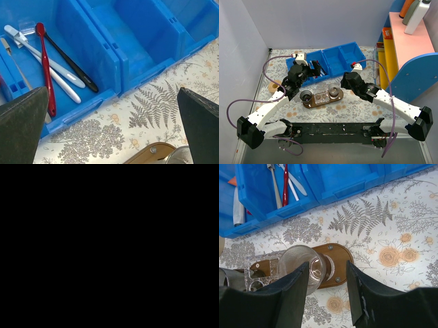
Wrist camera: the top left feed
Please say if the toothbrush located at 45,59 is on the left or right of the tool.
Answer:
Left, as far as I can tell.
sideways offset the red brush located at 45,77 vs gripper
Give it in inches. Roughly is fine.
Answer:
5 inches left, roughly.
What advance is still needed to bring the fingertips level with the red brush located at 45,77, in inches? Roughly is fine.
Answer:
The red brush located at 45,77: 6 inches.
